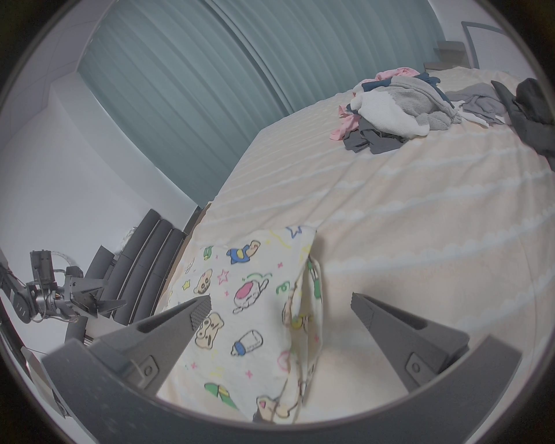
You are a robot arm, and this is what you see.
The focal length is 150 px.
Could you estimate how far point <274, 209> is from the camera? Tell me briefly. Depth: 12.2 inches.
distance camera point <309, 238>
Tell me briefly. Roughly 6.2 inches from the viewpoint.
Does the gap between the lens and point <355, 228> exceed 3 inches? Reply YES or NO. YES
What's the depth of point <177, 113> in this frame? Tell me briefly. It's about 41.4 inches away.
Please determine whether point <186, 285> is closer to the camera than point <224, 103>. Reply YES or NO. YES
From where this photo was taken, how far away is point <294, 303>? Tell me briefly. I'd estimate 5.0 inches.
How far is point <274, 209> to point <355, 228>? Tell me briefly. Roughly 6.6 inches in a straight line.
